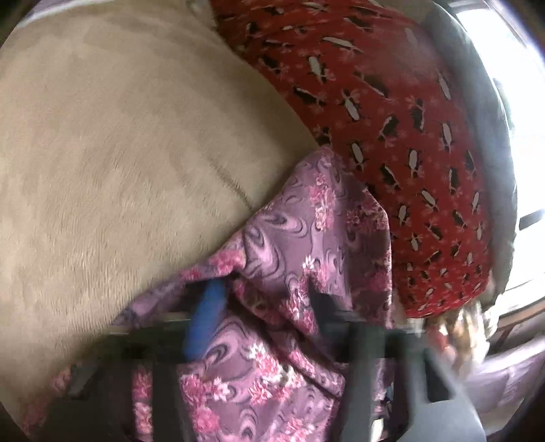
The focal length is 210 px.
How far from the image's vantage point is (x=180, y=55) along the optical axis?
0.477 feet

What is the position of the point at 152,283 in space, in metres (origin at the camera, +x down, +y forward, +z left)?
(0.032, 0.097, 0.059)

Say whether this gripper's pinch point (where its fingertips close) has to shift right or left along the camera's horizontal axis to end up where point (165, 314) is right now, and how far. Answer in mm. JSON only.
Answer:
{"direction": "left", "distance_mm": 49}

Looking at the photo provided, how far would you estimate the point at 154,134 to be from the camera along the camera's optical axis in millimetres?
117

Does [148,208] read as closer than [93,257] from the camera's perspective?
No

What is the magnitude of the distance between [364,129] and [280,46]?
19.1 cm

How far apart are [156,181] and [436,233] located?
0.476 meters

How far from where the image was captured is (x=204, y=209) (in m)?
0.131

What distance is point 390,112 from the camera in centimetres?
24.7

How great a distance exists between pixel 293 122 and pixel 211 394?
0.286 meters

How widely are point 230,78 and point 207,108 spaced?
0.220ft

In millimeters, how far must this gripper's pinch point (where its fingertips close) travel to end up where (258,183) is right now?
79

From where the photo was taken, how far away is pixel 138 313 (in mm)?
85

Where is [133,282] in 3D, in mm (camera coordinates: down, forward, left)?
(30, 90, 67)

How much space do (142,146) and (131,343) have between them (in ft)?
0.361

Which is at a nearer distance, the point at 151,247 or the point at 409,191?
the point at 151,247

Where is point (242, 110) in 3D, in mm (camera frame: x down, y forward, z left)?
(-110, 182, 20)

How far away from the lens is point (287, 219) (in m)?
0.135

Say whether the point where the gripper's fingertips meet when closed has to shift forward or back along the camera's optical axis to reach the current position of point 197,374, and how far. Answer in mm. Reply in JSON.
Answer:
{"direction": "back", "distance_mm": 39}

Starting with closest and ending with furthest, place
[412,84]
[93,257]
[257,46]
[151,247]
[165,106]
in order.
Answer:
[93,257] → [151,247] → [165,106] → [412,84] → [257,46]

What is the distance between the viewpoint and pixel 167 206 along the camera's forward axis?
0.114m

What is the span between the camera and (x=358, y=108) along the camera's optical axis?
0.268m

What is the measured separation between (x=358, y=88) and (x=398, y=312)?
0.476 metres

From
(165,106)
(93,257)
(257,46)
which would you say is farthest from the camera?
(257,46)

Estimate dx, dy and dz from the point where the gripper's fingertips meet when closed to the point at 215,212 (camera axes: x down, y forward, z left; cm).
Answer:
(-4.2, 0.6, 3.1)

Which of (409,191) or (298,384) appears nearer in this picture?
(298,384)

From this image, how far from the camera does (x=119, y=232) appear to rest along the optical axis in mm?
92
